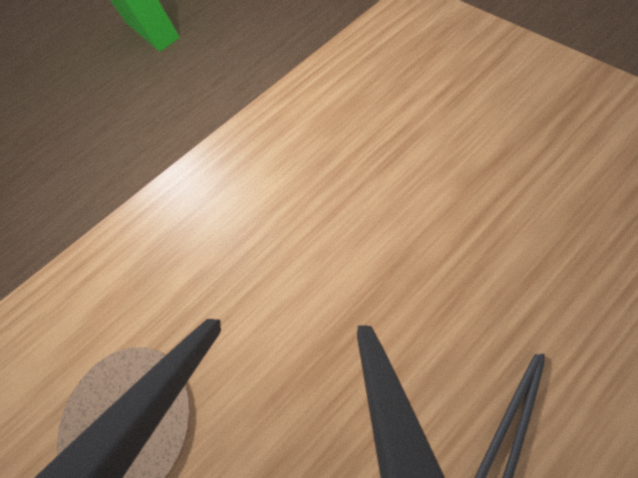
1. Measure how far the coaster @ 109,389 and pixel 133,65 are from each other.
Roughly 1595 mm.
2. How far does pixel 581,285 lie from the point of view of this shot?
Around 188 mm.
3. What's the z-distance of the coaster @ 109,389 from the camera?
Estimated at 199 mm.
